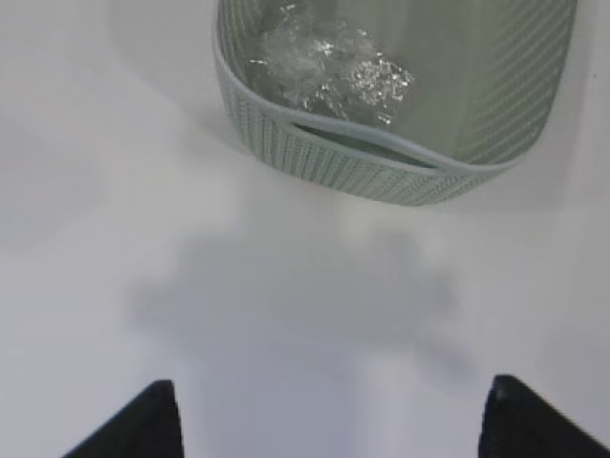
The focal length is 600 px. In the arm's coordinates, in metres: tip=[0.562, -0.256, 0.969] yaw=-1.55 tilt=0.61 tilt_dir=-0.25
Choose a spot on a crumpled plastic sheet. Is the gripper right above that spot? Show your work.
Crumpled plastic sheet: pixel (328, 67)
Where the gripper would land: (256, 376)
Gap right in the picture ≈ 0.033 m
Gap up in the picture ≈ 0.159 m
Picture right, in the arm's axes = (cos(yaw), sin(yaw)) = (cos(-1.55), sin(-1.55)) = (0.021, -1.000)
Picture up, in the arm's axes = (-sin(yaw), cos(yaw)) = (1.000, 0.021)
Move = gap right × picture right + gap up × picture up = 0.033 × (0.021, -1.000) + 0.159 × (1.000, 0.021) = (0.160, -0.030) m
Target = tip + move = (0.562, -0.256) + (0.160, -0.030) = (0.722, -0.286) m
Length of the move = √(0.160² + (-0.030)²) = 0.163 m
Lined up (within 0.02 m)? 0.163 ≥ 0.02, so no
